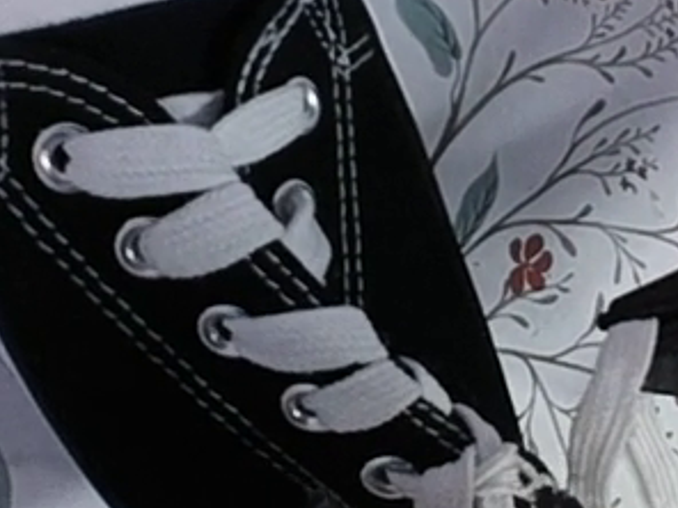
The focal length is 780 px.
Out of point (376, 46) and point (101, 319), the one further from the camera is point (376, 46).
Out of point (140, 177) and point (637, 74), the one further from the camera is point (637, 74).
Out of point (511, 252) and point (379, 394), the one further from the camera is point (511, 252).
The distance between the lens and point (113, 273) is 4.3 in.
